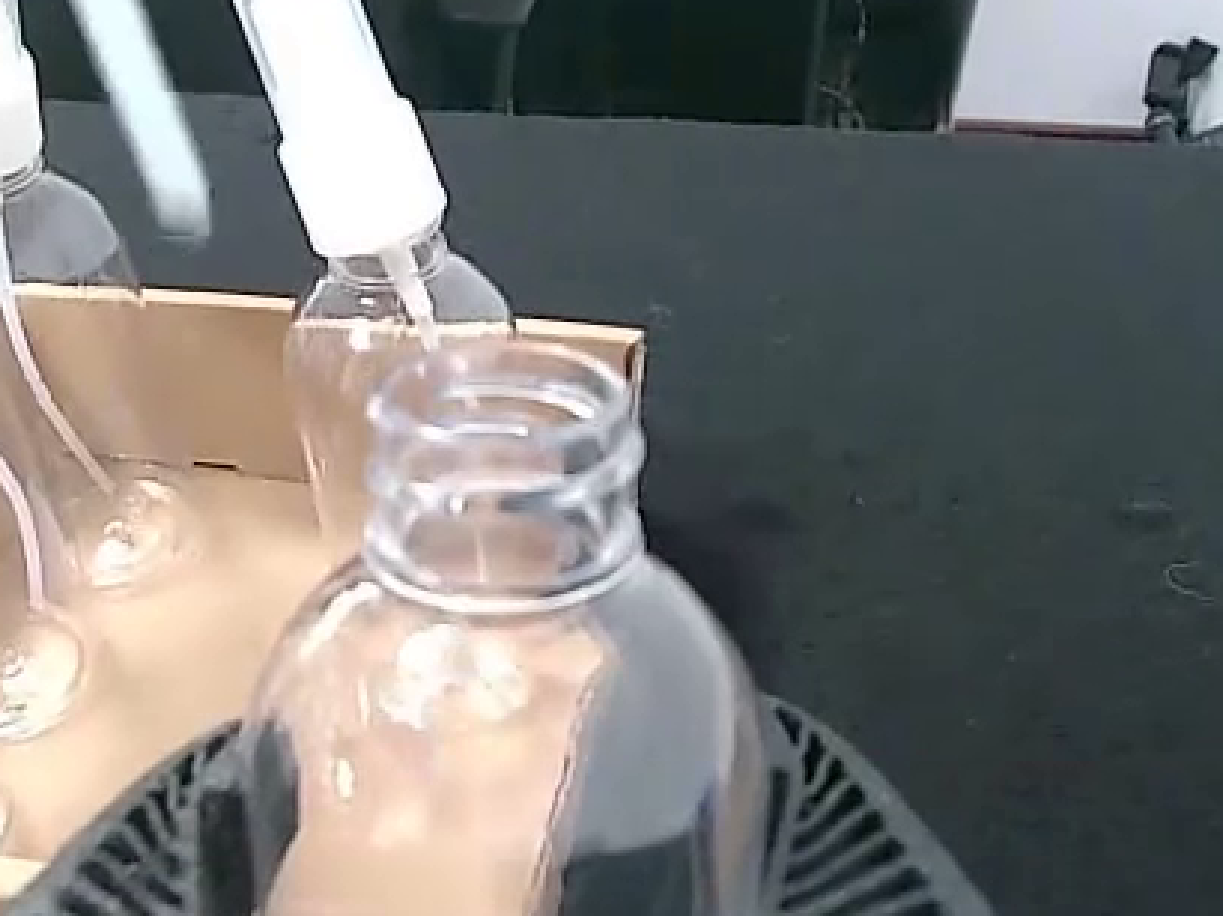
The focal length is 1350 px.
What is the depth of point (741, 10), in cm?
193.8
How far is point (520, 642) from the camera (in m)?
0.106
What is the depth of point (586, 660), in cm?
10.6
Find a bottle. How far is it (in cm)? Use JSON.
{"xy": [505, 774], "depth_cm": 10.5}
